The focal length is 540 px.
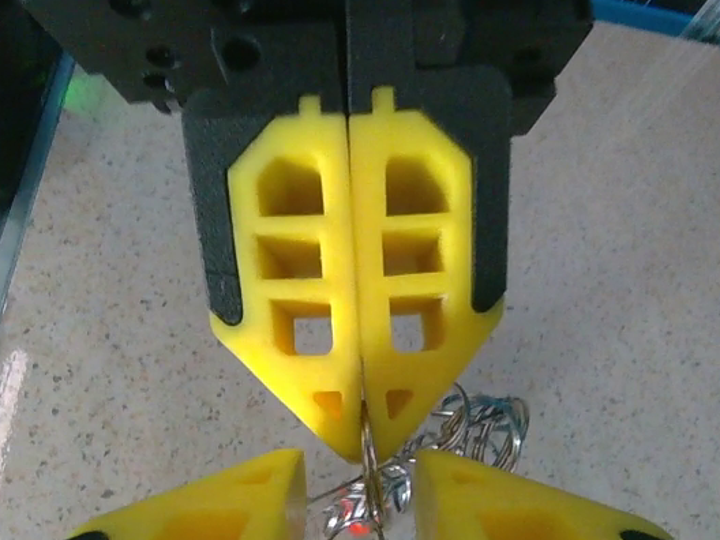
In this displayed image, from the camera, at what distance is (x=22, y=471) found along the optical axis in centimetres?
23.2

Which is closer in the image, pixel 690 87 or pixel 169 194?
pixel 169 194

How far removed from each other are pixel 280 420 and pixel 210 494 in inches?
8.25

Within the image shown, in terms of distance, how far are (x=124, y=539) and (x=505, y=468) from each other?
10.44 inches

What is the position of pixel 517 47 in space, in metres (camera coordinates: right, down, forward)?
(0.033, -0.046, 0.111)

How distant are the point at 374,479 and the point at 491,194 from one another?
0.06m

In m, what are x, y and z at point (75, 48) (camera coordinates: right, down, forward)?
(-0.050, -0.039, 0.094)

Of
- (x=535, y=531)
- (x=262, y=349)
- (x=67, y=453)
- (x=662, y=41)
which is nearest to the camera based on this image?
(x=535, y=531)

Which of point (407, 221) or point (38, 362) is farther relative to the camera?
point (38, 362)

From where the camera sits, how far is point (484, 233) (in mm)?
89

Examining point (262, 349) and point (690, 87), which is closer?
point (262, 349)

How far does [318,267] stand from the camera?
0.10m

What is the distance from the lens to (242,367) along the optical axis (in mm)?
285

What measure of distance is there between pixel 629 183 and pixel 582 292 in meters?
0.15

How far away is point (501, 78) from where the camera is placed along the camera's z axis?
0.277ft

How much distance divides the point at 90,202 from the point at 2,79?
0.09 m

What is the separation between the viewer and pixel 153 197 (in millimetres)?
330

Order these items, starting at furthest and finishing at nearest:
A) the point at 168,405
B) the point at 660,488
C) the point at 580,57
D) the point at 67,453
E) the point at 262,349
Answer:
the point at 580,57, the point at 660,488, the point at 168,405, the point at 67,453, the point at 262,349

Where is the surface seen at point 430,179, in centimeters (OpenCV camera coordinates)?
(1.2, -1.5, 9.1)

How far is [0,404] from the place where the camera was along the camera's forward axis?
9.64 inches

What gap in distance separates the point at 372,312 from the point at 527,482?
35mm

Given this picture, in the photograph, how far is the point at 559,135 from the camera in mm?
478

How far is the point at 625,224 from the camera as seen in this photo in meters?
0.43
